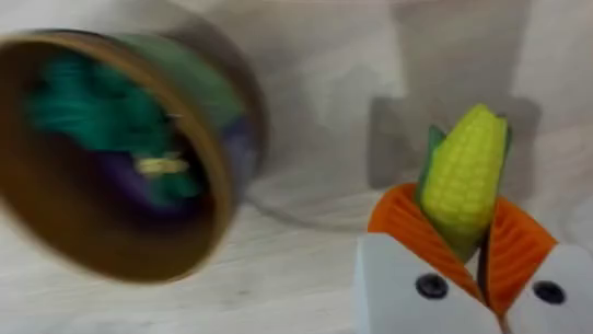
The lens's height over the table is 272 millimetres.
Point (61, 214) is 67 millimetres above the table.
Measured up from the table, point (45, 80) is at 62 millimetres.
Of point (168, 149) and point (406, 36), point (168, 149) is higher.
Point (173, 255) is 70 millimetres above the table.
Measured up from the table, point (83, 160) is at 40 millimetres.
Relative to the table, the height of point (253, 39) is 0 millimetres.
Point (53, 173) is 57 millimetres above the table.
